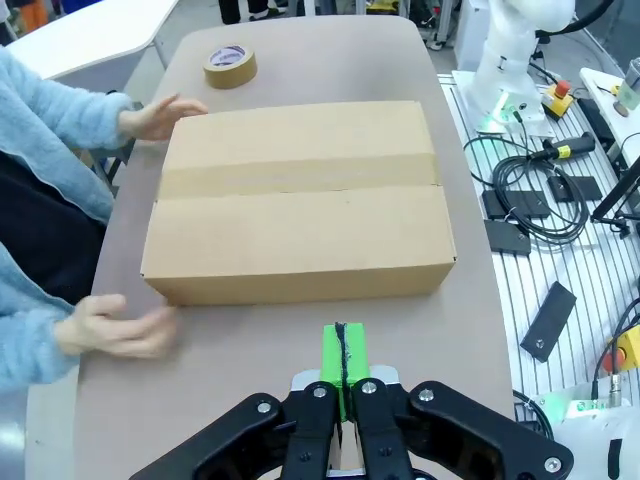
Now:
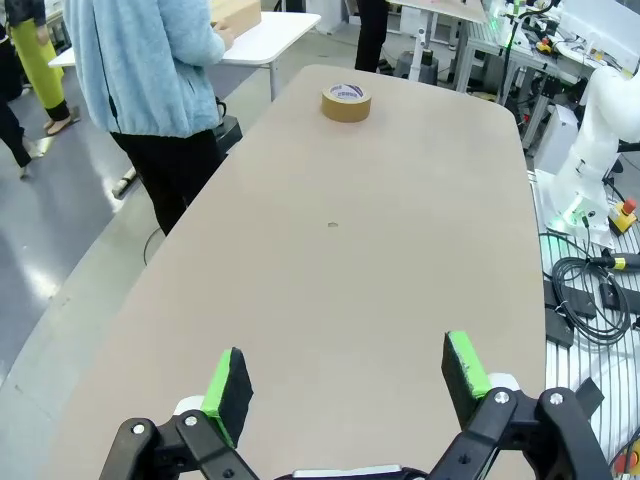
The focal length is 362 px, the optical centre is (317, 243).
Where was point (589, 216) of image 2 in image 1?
[520, 109]
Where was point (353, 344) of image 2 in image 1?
[296, 332]
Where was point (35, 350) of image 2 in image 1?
[38, 399]
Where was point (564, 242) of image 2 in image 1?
[500, 142]
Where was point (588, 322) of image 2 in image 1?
[543, 223]
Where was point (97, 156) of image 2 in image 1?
hidden
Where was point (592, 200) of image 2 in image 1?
[520, 93]
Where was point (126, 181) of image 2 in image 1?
hidden
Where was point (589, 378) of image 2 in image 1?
[556, 282]
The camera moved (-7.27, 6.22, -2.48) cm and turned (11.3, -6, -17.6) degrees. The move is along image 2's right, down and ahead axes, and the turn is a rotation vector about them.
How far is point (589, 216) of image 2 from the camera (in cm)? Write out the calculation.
In image 1: (520, 109)
Lens distortion: too large to triangulate
Depth ≈ 74.2 cm
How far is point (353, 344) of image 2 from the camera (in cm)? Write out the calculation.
In image 1: (296, 332)
Lens distortion: small
Corrected for the turn = (296, 332) rotated by (-11.3, 6, 17.6) degrees = (294, 405)
Shift in y = 405 - 344 = 61 px
Pixels from centre = 405 - 243 = 162 px
Depth = (focal length × move down - pixels from centre × move ahead) / shift = (362 × 6.22 - 162 × (-2.48)) / 61 = (2251.64 - (-401.76)) / 61 = 2653.4 / 61 = 43.5 cm
